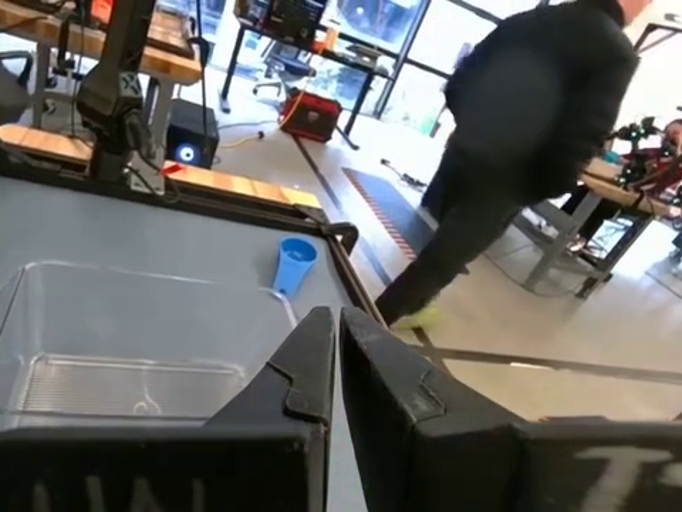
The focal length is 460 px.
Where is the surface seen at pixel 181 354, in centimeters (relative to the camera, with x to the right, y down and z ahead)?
(-17.2, 10.6, 48.6)

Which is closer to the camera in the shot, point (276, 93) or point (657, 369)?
point (657, 369)

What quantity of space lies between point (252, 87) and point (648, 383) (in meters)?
3.637

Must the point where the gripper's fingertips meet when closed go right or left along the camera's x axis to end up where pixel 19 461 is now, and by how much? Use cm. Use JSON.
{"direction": "left", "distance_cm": 2.5}

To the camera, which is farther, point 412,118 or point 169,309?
point 412,118

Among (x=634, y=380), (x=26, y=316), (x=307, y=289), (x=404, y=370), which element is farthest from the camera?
(x=634, y=380)

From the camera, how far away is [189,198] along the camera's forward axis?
2.720 feet

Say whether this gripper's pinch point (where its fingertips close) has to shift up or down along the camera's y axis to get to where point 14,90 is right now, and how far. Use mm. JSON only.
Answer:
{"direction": "up", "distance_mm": 177}

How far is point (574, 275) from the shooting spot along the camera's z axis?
12.673 feet

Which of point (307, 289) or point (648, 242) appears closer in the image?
point (307, 289)

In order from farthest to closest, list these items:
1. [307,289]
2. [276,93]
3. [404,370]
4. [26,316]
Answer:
[276,93] > [307,289] > [26,316] > [404,370]

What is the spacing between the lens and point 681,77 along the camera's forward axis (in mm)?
3603

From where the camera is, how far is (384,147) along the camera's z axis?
479.9cm

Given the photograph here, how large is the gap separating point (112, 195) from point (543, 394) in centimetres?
223.9

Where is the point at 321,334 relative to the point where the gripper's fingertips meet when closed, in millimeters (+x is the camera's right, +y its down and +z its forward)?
(-5, -3, -21)

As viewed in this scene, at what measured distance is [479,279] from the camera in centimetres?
323.9

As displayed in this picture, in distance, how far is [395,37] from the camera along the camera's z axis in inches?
171.55

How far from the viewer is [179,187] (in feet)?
2.723

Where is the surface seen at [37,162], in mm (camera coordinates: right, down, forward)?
(-484, -149, 697)

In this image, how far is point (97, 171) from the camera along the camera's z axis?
716mm

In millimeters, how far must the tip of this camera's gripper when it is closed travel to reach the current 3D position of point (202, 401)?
394

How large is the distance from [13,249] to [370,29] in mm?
4318

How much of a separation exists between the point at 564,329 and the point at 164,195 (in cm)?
289.8

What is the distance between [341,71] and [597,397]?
128.49 inches

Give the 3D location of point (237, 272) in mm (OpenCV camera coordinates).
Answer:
(-157, 25, 694)

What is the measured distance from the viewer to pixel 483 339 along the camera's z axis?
2.563 meters

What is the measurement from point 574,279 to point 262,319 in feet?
12.698
